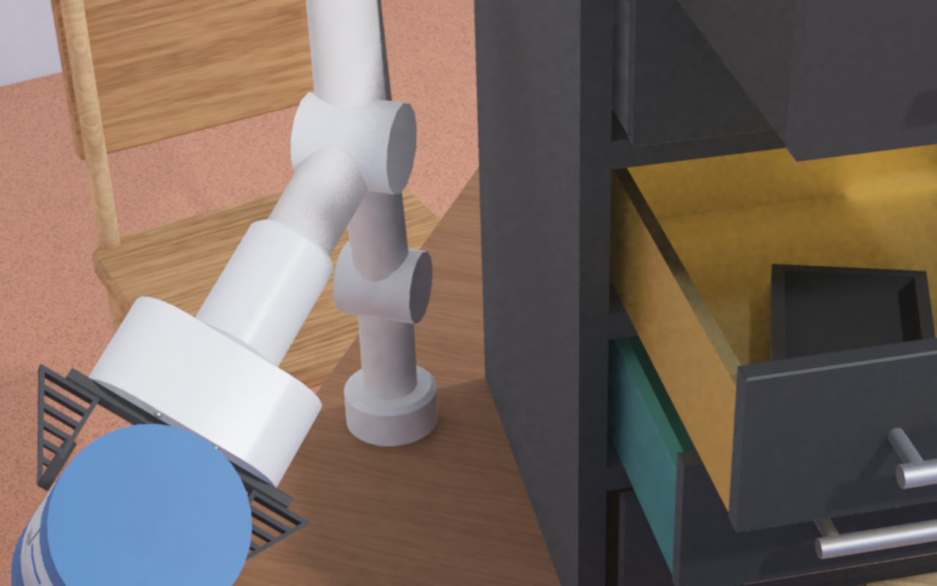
Input: Range to the surface at (476,273)? Use cm.
Output: 153
Input: Camera distance of the surface at (913,320)? Use cm.
Output: 101
Input: How far into the scene is the surface at (154,512), counting from the camera? Use cm.
Output: 79
